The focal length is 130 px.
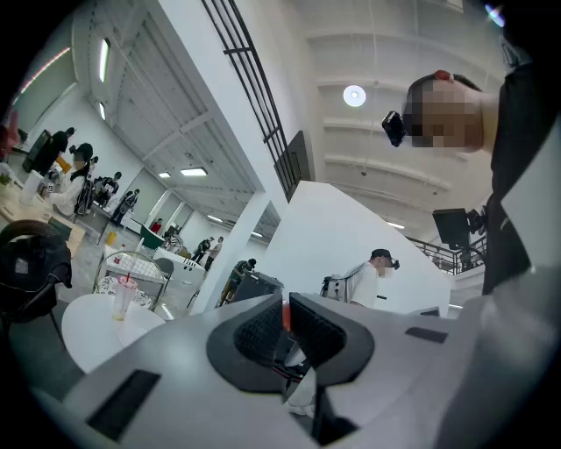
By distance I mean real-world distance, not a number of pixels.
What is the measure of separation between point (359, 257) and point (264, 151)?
252.9 cm

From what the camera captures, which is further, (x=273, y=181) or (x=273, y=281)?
(x=273, y=181)

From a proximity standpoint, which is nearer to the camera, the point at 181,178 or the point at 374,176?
the point at 181,178

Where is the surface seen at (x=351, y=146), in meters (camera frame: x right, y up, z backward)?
(2.431, 2.807, -3.948)

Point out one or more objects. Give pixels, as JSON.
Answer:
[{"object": "table", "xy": [83, 326]}, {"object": "shrimp", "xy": [285, 316]}]

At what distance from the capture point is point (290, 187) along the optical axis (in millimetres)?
3475

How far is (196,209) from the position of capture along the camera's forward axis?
5.245m

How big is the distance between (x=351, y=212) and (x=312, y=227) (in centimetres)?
94.5

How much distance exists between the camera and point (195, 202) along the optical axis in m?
5.160

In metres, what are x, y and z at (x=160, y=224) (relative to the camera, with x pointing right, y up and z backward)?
(-5.236, 0.059, -4.540)

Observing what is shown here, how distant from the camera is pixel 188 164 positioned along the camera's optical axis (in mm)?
2854

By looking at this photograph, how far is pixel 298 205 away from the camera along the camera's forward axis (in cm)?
311.1

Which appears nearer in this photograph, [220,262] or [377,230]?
[220,262]

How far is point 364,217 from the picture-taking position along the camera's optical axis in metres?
2.574

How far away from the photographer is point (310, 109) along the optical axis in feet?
9.281

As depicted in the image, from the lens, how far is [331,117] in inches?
137.51

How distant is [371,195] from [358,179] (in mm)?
903

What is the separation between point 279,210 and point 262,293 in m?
1.739
